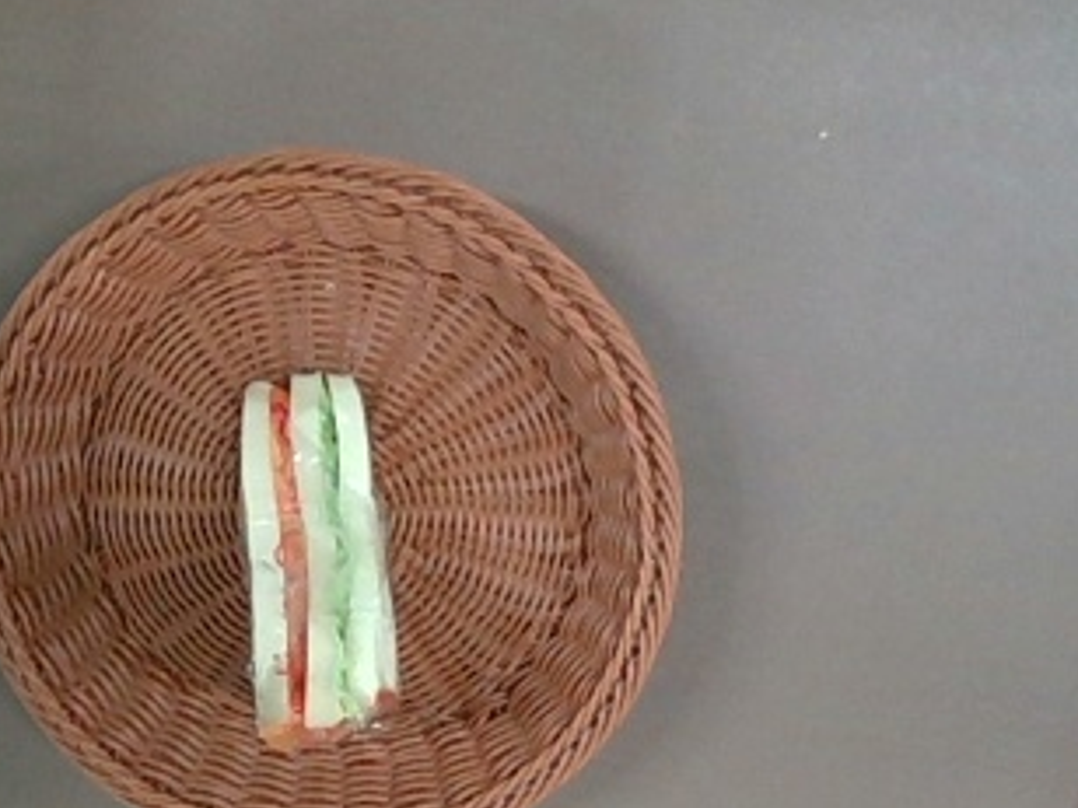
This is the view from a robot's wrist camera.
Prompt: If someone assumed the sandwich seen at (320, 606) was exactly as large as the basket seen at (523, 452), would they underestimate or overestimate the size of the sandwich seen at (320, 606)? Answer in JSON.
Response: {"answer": "overestimate"}

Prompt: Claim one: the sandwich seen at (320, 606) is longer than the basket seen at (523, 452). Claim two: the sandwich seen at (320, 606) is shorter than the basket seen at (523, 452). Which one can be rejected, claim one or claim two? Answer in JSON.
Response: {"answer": "claim one"}

